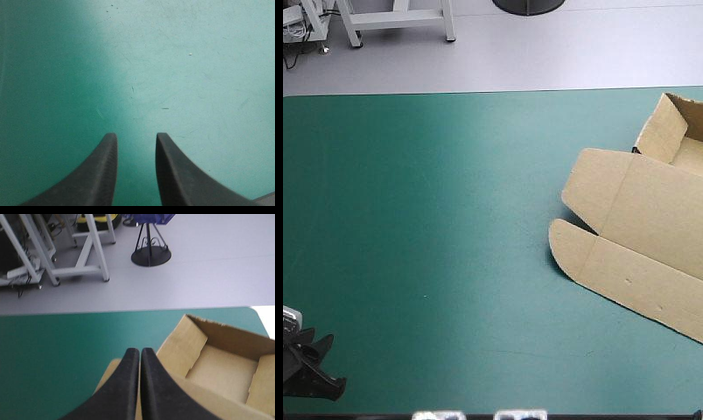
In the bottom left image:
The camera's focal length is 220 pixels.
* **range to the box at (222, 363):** 63 cm
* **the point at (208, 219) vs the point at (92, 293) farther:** The point at (208, 219)
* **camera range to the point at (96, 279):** 245 cm
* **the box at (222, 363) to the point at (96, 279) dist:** 202 cm
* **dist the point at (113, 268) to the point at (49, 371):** 203 cm
